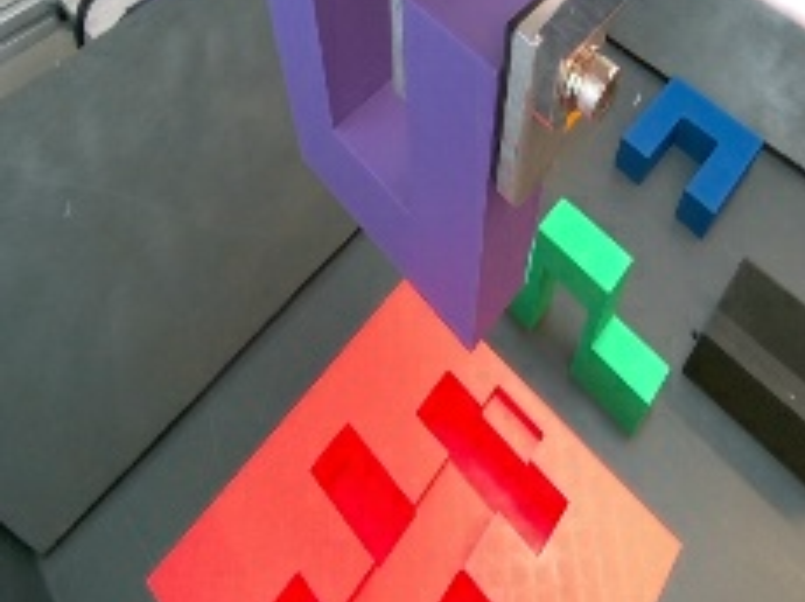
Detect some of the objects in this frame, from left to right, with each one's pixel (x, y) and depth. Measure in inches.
1. green block: [617, 369]; 15.7 in
2. blue U-shaped block: [719, 145]; 20.6 in

